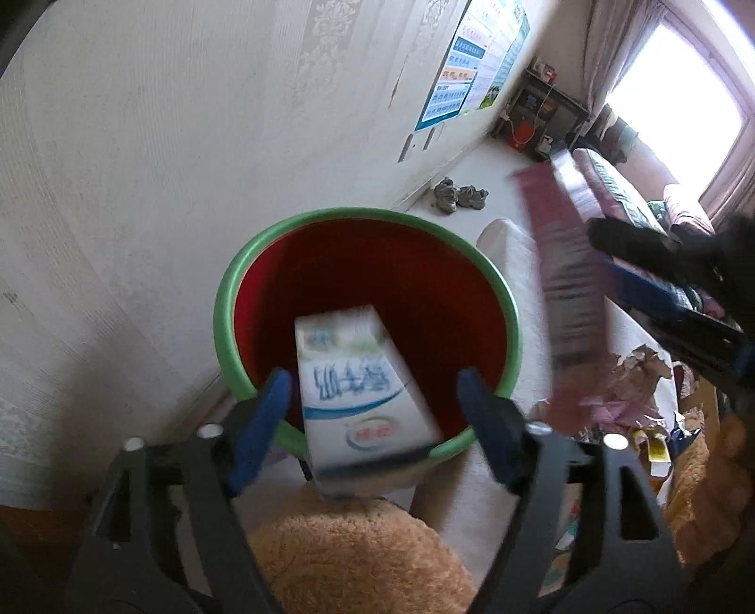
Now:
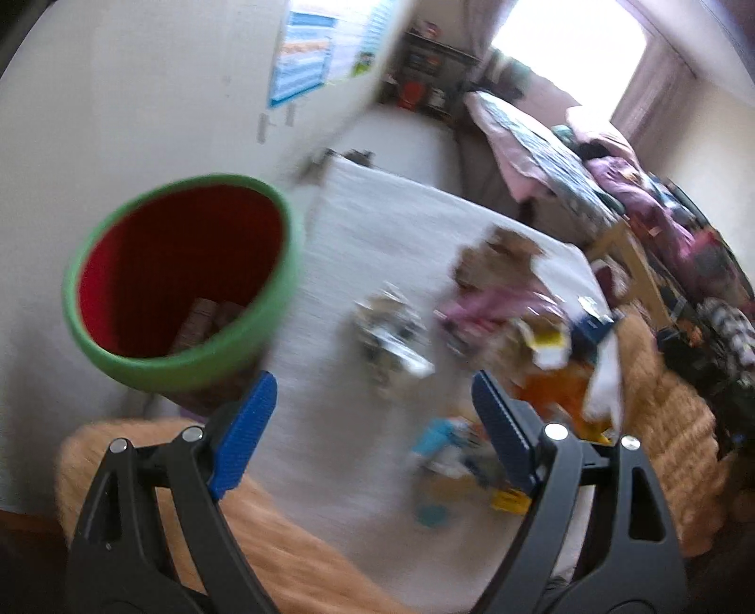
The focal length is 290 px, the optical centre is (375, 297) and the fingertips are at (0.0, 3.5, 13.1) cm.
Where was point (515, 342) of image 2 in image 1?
[640, 453]
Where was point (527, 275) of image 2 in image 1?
[651, 392]
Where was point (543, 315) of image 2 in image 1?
[657, 430]
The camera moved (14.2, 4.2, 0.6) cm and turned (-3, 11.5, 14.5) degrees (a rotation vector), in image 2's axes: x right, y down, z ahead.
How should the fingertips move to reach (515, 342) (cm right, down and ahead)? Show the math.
Match in image 1: (640, 453)
Lens distortion: too large to triangulate
Estimated depth ≈ 21.9 cm
Right of the camera ≈ 11.7 cm
Down from the camera ≈ 3.7 cm
From the fingertips = (right, down, depth) − fingertips = (11.7, 3.7, 21.9) − (0.0, 3.5, 13.1) = (11.7, 0.2, 8.8) cm
Between the fingers? no
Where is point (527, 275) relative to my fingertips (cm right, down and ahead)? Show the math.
Match in image 1: (651, 392)
Lens distortion: too large to triangulate
Estimated depth ≈ 28.5 cm
Right of the camera ≈ 16.6 cm
Down from the camera ≈ -2.4 cm
From the fingertips = (right, down, depth) − fingertips = (16.6, -2.4, 28.5) − (0.0, 3.5, 13.1) = (16.6, -5.9, 15.4) cm
Between the fingers? no
